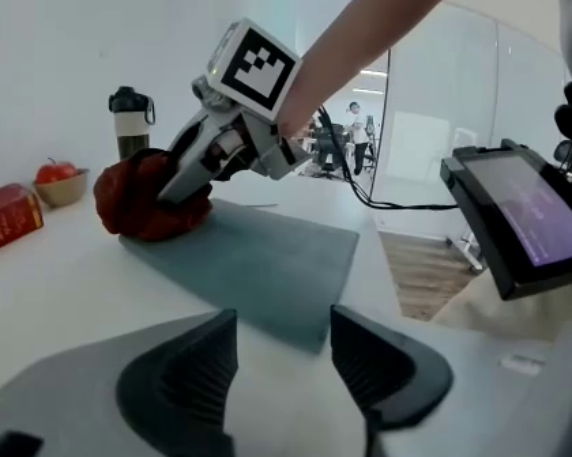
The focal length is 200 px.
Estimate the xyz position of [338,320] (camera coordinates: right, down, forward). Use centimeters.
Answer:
(2.9, 5.2, 11.0)

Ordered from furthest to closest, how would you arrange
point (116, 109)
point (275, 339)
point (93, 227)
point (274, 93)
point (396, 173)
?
point (396, 173) > point (116, 109) > point (93, 227) > point (274, 93) > point (275, 339)

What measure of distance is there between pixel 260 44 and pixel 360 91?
2.897 m

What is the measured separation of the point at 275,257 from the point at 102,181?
185 mm

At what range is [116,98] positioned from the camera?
30.6 cm

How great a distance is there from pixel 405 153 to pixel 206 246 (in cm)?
245.1

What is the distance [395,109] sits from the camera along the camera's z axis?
188.5cm

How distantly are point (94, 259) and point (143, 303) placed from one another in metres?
0.096

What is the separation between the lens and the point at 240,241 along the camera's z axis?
0.215m

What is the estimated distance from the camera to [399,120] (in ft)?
6.278

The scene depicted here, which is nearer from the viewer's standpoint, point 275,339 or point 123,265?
point 275,339

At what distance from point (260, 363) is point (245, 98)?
7.45 inches

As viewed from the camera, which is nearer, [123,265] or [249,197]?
[123,265]

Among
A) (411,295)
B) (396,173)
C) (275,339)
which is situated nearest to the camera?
(275,339)

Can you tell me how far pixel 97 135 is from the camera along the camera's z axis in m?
0.355

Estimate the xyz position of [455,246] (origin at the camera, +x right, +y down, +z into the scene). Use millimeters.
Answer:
(2040, 251, 2100)

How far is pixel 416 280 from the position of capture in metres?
1.531

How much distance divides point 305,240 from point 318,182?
0.317 m

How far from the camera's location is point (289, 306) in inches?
5.75

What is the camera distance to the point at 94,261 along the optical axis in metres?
0.158

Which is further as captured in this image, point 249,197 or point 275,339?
point 249,197

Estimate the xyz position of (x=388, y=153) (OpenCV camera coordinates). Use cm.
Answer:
(115.3, -82.7, 207.3)

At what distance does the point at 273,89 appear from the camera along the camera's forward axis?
0.503 ft
